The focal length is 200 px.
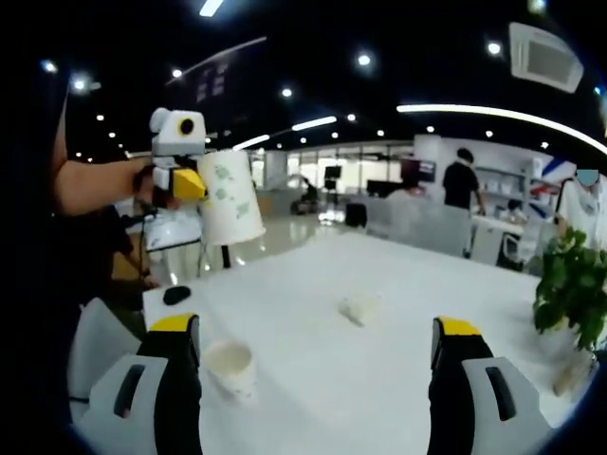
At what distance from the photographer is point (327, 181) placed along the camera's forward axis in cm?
497.8

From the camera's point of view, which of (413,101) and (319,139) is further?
(319,139)

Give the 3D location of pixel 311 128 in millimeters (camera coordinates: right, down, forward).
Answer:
(-68, -3092, 5542)

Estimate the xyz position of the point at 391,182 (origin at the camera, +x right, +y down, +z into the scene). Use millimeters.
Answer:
(2104, -1307, 5086)

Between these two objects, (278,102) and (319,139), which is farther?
(319,139)

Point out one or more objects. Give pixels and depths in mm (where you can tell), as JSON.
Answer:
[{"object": "potted plant", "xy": [574, 284]}, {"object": "cup", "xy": [230, 368], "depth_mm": 202}, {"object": "table", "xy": [322, 284], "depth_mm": 643}]

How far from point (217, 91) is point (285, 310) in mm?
755

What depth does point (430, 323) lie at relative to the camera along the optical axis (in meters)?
0.418

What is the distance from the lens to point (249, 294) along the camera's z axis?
0.564 metres

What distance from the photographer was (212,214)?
15.9 centimetres

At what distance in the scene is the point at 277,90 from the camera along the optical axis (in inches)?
117.93

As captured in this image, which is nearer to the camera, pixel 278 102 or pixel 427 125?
pixel 278 102

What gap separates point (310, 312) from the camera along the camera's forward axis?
49.7 centimetres

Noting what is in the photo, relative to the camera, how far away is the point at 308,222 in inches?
205.86

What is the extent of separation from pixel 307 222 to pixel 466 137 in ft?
15.403

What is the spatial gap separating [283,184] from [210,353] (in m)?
5.974

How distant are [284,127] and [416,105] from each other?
3.608 meters

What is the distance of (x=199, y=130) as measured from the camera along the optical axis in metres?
0.220
